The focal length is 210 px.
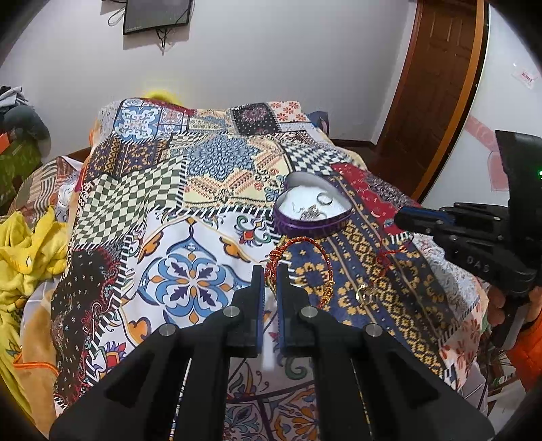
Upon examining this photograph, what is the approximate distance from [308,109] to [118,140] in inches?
58.14

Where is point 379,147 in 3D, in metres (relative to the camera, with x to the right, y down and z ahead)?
(1.147, -0.755, 1.909)

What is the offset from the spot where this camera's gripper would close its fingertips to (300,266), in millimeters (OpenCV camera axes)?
(31, 17, 91)

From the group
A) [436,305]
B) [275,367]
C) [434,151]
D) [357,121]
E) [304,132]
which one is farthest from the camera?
[357,121]

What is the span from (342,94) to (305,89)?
0.390 m

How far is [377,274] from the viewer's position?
214mm

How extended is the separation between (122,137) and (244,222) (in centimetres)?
41.8

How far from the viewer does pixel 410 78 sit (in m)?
1.284

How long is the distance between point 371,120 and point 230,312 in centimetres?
228.0

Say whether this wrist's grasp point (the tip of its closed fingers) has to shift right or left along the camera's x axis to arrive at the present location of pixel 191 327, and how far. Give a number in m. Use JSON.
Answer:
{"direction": "left", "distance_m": 0.032}

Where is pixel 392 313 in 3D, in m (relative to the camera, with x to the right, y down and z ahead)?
(0.128, 0.101, 0.178)

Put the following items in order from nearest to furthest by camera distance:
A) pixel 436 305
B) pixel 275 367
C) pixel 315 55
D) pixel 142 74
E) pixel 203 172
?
pixel 275 367 < pixel 436 305 < pixel 203 172 < pixel 142 74 < pixel 315 55

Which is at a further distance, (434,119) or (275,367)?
(434,119)

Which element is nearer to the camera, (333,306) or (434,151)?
(333,306)

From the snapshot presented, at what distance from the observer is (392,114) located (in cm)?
162.8

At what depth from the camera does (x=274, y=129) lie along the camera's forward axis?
64.4cm

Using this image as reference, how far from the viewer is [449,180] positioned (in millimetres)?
839

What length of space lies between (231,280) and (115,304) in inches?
4.79

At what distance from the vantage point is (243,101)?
1.268 meters

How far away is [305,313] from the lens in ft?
0.255

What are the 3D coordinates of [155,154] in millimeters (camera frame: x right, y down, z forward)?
(-254, -139, 388)

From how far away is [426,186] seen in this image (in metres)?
0.979

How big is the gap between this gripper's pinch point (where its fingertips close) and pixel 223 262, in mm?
81

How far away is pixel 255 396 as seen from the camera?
0.102m

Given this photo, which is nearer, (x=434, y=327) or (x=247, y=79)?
(x=434, y=327)

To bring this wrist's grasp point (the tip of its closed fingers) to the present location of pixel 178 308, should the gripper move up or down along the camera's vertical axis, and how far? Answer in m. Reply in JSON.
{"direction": "down", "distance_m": 0.033}

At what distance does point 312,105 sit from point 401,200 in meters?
1.449
